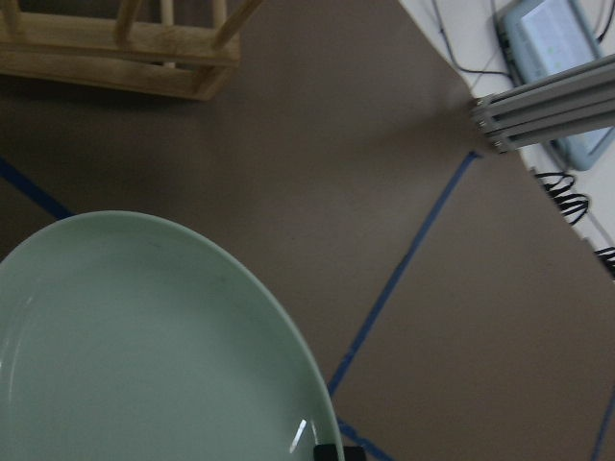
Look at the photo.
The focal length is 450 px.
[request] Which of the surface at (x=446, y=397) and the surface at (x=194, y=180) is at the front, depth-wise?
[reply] surface at (x=194, y=180)
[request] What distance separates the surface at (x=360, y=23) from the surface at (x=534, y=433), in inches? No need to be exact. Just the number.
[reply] 21
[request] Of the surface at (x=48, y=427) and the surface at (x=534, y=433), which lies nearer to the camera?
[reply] surface at (x=48, y=427)
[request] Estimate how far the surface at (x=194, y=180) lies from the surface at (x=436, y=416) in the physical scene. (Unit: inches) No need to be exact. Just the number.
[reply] 13
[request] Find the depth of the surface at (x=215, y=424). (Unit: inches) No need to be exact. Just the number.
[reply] 7
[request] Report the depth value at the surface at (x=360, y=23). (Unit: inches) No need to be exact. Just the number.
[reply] 18
